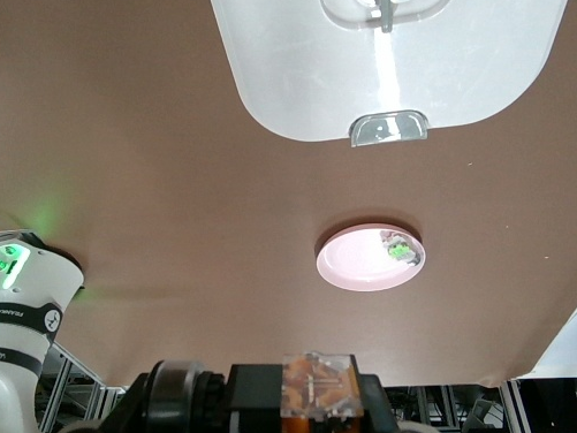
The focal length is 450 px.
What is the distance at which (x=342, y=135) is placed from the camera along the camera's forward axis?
0.391m

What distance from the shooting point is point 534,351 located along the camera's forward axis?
108.5cm

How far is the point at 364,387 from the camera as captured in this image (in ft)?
0.456

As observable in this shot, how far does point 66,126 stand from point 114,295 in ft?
1.433

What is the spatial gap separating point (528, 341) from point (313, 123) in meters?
0.933

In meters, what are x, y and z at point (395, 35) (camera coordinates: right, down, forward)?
(0.077, -0.130, 0.325)

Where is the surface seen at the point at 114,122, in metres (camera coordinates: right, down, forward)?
(-0.224, -0.120, 0.577)

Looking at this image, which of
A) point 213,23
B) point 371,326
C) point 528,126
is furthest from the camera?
point 371,326

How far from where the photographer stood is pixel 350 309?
93.4cm

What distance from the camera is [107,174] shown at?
2.125 feet

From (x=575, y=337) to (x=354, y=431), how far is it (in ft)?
3.746

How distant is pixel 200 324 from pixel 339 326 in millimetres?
312

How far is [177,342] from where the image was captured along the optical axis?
3.527ft

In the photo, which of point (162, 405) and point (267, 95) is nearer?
point (162, 405)

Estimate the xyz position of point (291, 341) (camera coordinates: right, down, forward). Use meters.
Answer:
(0.008, 0.300, 1.057)

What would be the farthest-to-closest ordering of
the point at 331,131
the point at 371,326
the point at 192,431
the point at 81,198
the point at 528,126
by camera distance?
1. the point at 371,326
2. the point at 81,198
3. the point at 528,126
4. the point at 331,131
5. the point at 192,431

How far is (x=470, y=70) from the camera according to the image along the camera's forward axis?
0.344 meters

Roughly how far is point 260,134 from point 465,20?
31.5cm

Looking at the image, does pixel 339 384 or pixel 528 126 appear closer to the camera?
pixel 339 384

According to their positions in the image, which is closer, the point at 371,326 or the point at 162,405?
the point at 162,405

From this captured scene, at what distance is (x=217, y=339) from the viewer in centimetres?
106.0

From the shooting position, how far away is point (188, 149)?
0.610 meters

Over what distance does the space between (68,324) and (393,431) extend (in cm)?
106.6
